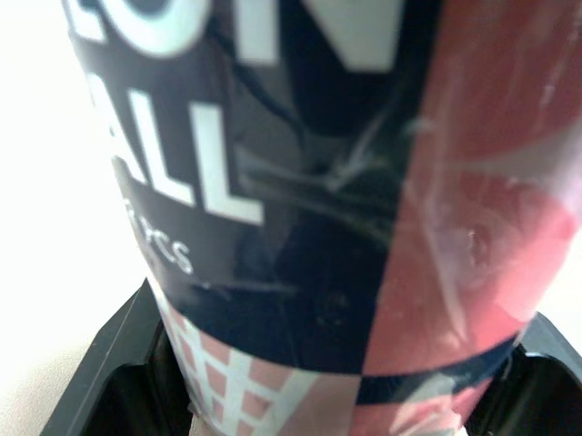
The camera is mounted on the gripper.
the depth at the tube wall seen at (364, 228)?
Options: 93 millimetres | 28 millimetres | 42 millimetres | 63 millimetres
42 millimetres
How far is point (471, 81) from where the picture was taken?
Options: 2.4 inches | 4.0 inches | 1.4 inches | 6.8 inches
1.4 inches
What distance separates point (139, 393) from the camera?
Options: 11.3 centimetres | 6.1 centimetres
6.1 centimetres
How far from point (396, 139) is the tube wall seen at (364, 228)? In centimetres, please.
1.1 centimetres.
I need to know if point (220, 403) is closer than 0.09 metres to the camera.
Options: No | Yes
Yes
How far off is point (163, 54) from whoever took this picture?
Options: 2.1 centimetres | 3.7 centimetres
3.7 centimetres
